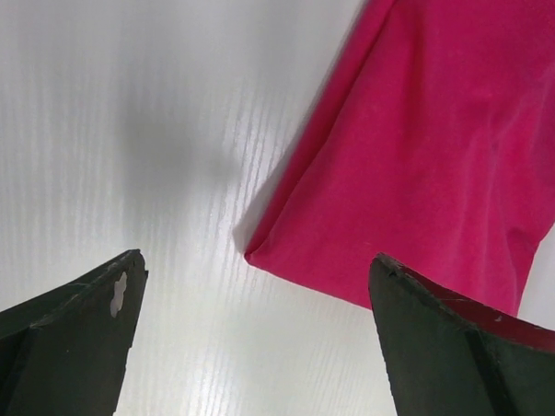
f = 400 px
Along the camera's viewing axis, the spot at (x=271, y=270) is 21.0 cm out.
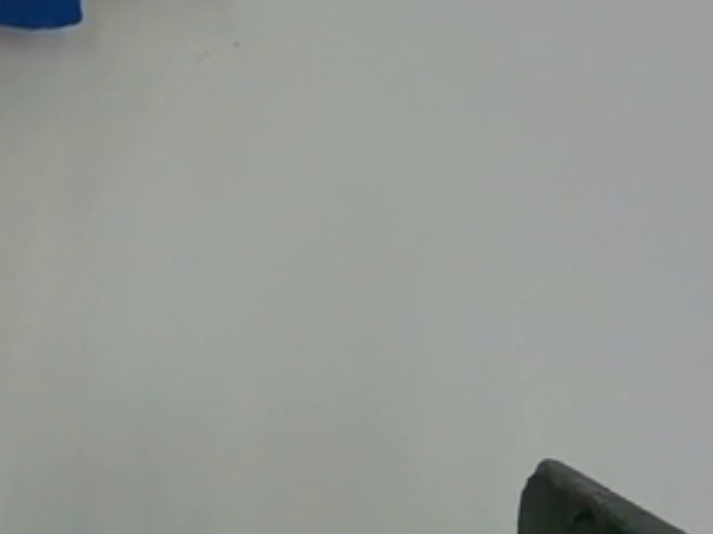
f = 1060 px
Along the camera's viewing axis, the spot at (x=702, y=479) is 43.1 cm out.
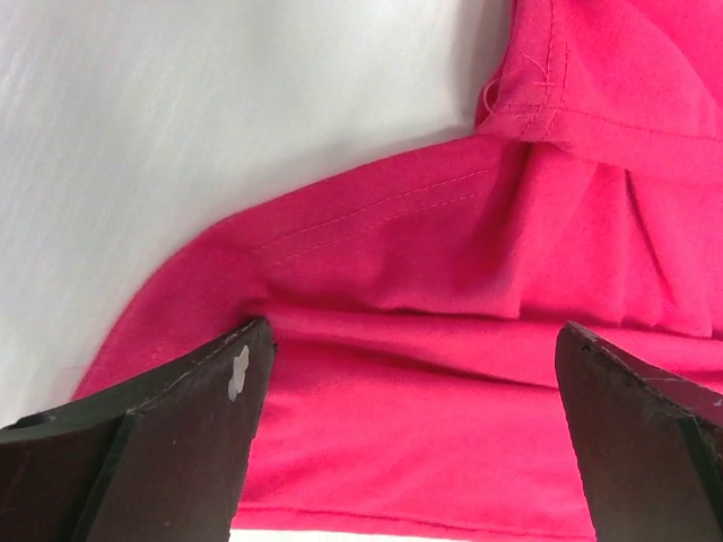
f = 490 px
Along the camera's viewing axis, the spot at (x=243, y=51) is 13.0 cm out.
